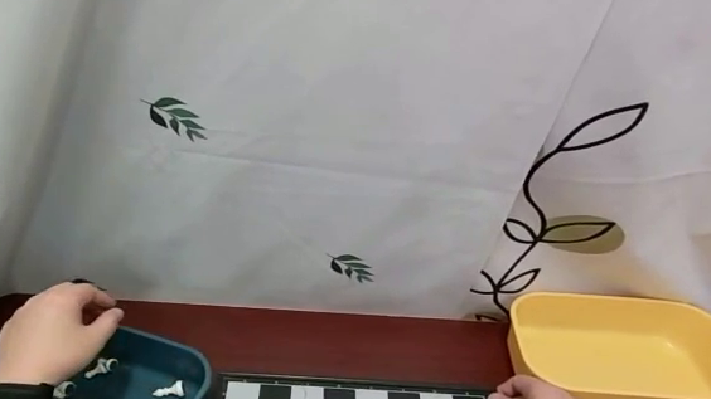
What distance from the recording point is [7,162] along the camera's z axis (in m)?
0.52

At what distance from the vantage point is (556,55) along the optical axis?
546mm

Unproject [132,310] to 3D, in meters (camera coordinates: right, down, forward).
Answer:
(-0.309, 0.170, 0.763)

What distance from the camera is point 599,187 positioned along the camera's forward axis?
641 millimetres

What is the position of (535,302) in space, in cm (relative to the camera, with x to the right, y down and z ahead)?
(21.0, 13.8, 70.6)

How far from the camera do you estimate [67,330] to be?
1.566ft

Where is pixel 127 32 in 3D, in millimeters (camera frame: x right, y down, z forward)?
(-200, -159, 517)

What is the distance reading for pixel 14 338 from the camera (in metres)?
0.47

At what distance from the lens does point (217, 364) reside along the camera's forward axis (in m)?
0.65

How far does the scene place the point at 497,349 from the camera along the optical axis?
73.8cm

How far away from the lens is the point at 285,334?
0.74 m

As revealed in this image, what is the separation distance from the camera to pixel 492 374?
26.52 inches
